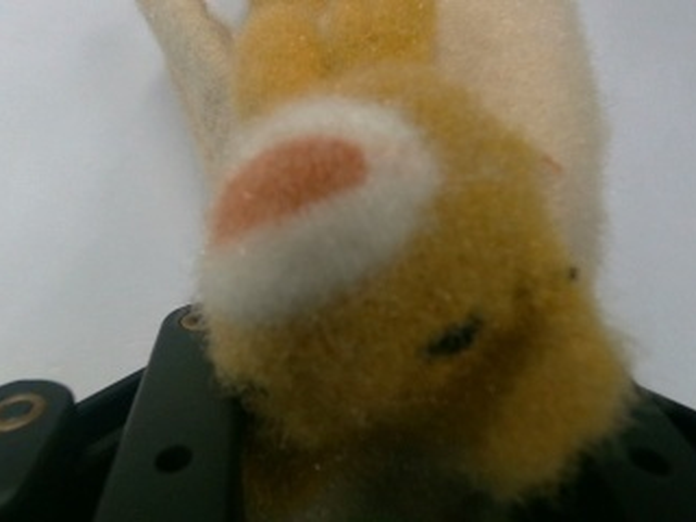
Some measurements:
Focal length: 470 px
Input: What depth does the camera see the spot at pixel (x=77, y=368) at?
Output: 11.7 cm
Input: What depth does the camera see the spot at pixel (x=170, y=396) at?
Output: 6.3 cm
Input: What depth does the camera see the spot at pixel (x=120, y=272) at?
Output: 12.3 cm
Input: What depth does the camera see the spot at pixel (x=11, y=109) at?
Output: 13.0 cm
Input: What depth does the camera see the spot at pixel (x=588, y=59) at?
Output: 14.4 cm
Input: What depth does the camera see the spot at pixel (x=140, y=231) at?
Output: 12.5 cm
